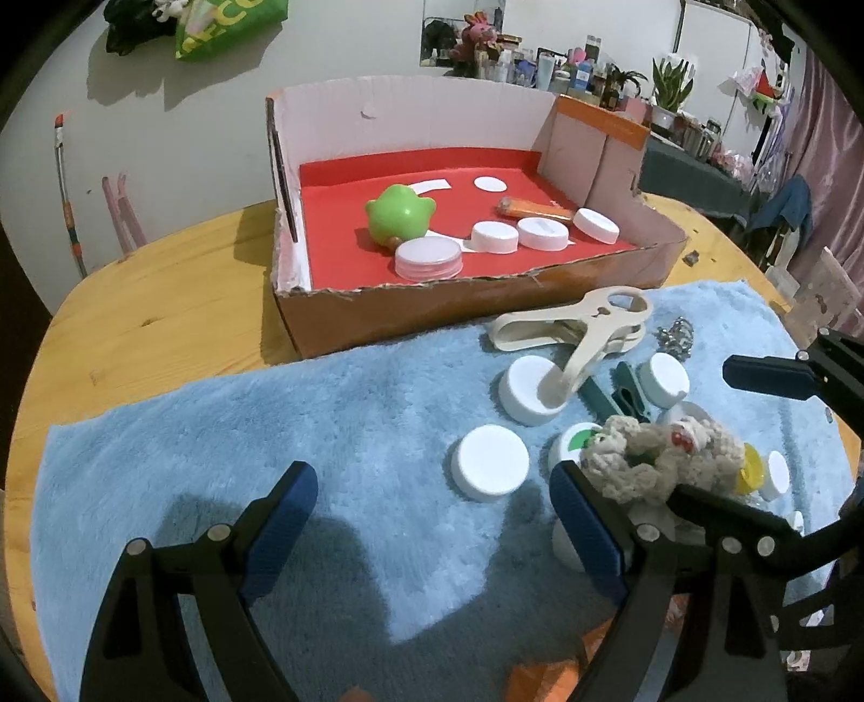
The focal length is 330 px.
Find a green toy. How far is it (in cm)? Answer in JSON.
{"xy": [400, 214], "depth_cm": 18.4}
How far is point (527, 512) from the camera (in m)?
0.118
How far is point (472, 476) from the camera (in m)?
0.116
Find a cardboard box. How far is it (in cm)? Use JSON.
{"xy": [422, 319], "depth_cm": 15.1}
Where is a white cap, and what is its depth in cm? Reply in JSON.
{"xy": [490, 468], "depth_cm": 11.8}
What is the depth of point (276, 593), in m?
0.092
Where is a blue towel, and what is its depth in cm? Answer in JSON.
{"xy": [216, 459], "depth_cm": 11.9}
